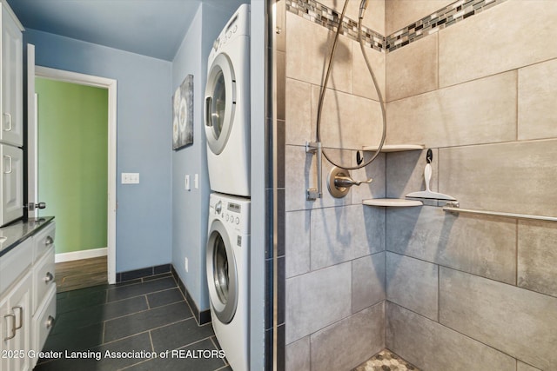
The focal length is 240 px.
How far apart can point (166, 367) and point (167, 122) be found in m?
2.32

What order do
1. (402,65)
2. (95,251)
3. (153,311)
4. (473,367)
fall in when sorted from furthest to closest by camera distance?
(95,251) > (153,311) > (402,65) > (473,367)

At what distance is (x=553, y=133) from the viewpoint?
3.04ft

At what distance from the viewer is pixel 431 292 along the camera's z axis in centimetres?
130

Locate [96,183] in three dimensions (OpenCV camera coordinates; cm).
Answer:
(-248, -2, 327)

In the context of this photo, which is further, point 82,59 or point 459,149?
point 82,59

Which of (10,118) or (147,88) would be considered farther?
(147,88)

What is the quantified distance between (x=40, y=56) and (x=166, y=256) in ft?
7.48

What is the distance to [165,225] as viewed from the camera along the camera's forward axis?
9.08 feet

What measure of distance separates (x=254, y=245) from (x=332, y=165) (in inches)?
21.8

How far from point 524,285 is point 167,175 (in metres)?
2.96

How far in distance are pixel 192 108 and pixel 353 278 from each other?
5.78 ft

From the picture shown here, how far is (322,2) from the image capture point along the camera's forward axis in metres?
1.19

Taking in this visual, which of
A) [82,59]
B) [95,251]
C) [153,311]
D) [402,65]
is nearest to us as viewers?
[402,65]

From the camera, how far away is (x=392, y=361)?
141cm

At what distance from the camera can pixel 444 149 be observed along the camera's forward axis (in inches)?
48.9

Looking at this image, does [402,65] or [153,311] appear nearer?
[402,65]

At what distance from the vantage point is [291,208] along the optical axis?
1107mm

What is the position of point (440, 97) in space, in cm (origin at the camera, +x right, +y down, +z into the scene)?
(85, -46, 125)

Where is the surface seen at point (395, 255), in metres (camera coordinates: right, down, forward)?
(0.71, 0.43, 1.46)

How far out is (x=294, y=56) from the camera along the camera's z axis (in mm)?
1104

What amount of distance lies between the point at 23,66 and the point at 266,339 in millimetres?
2286

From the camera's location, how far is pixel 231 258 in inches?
50.2
